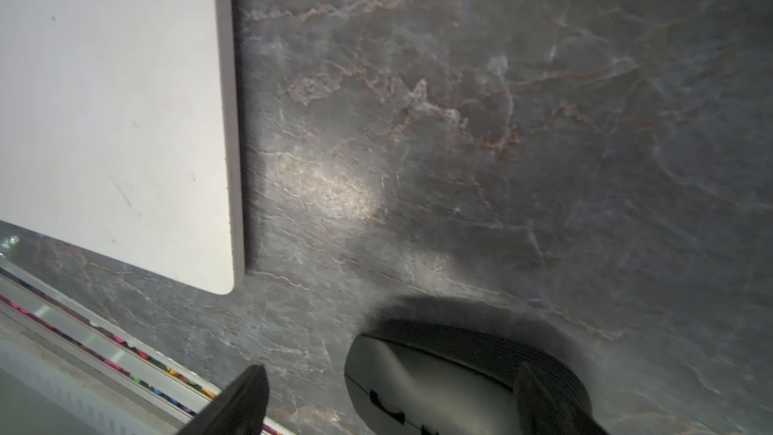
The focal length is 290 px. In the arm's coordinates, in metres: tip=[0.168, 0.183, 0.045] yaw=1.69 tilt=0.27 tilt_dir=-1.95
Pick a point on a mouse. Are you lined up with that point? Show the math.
Mouse: at (429, 376)
Where the gripper would land: (410, 312)
Error right in the picture ~ 0.010 m
Error up in the picture ~ -0.014 m
Picture right, in the arm's axes = (cos(yaw), sin(yaw)) = (cos(1.69), sin(1.69)) = (-0.119, 0.993)
Picture up, in the arm's axes = (-sin(yaw), cos(yaw)) = (-0.993, -0.119)
Move = error right * picture right + error up * picture up = 0.010 * (-0.119, 0.993) + (-0.014) * (-0.993, -0.119) = (0.013, 0.012) m
Target = tip + move = (0.168, 0.183) + (0.013, 0.012) = (0.181, 0.195) m
Length of the move = sqrt(0.013**2 + 0.012**2) = 0.018 m
Lined up (within 0.02 m)? 0.018 < 0.02, so yes
